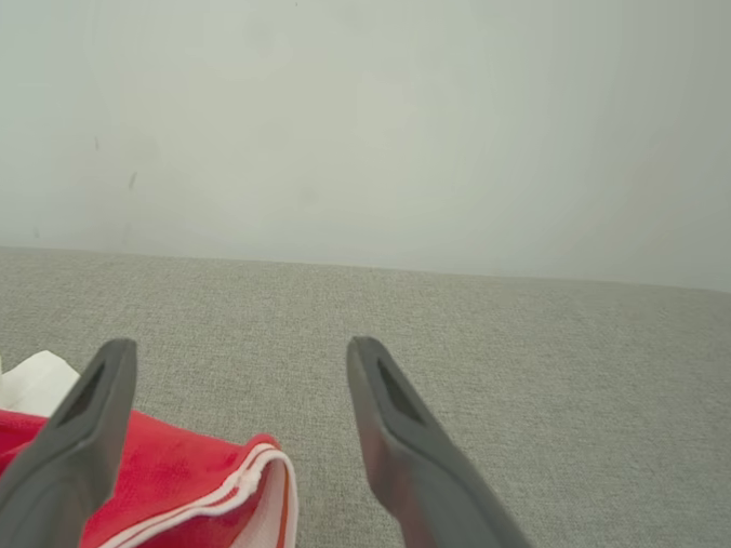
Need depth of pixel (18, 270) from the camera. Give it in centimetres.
32.4
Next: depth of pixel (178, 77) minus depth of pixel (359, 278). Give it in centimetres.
8.5
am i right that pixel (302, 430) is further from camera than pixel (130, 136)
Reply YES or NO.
NO
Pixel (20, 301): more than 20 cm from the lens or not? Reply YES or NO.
YES
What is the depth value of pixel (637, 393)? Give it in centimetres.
29.8
